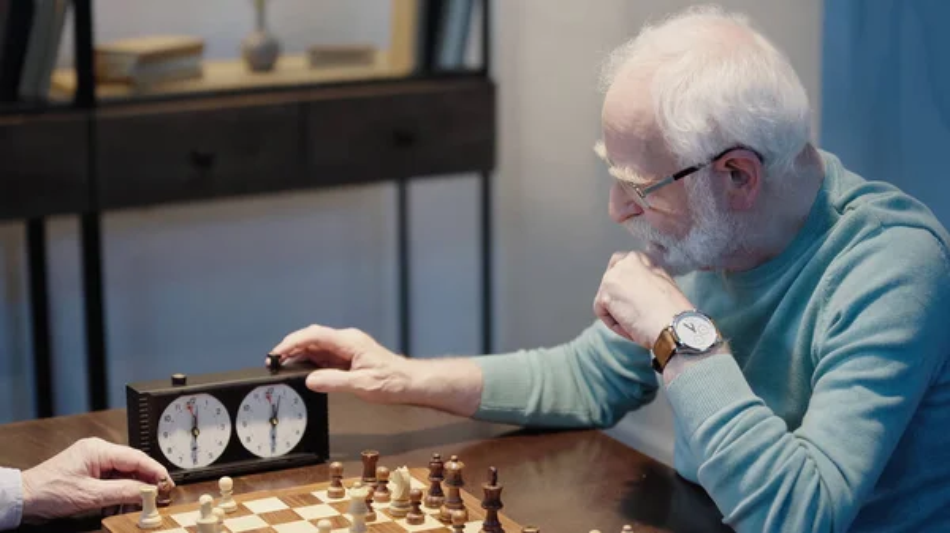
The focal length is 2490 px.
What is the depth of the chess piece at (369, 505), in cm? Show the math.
Edges: (369, 485), (372, 521)
Physical span ≈ 3.2 cm
Apparent span = √((372 − 369)² + (521 − 485)²) = 36 px
Depth = focal length × physical span / apparent span = 2490 × 3.2 / 36 = 221.3 cm
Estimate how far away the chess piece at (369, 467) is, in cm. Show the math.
Edges: (370, 450), (370, 483)
Physical span ≈ 3.1 cm
Apparent span = 483 − 450 = 33 px
Depth = focal length × physical span / apparent span = 2490 × 3.1 / 33 = 233.9 cm
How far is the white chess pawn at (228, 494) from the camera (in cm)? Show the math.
Edges: (223, 476), (229, 512)
Physical span ≈ 3.3 cm
Apparent span = √((229 − 223)² + (512 − 476)²) = 36 px
Depth = focal length × physical span / apparent span = 2490 × 3.3 / 36 = 228.2 cm
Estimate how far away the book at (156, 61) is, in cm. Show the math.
Edges: (94, 64), (202, 57)
Physical span ≈ 15.6 cm
Apparent span = √((202 − 94)² + (64 − 57)²) = 108 px
Depth = focal length × physical span / apparent span = 2490 × 15.6 / 108 = 359.7 cm
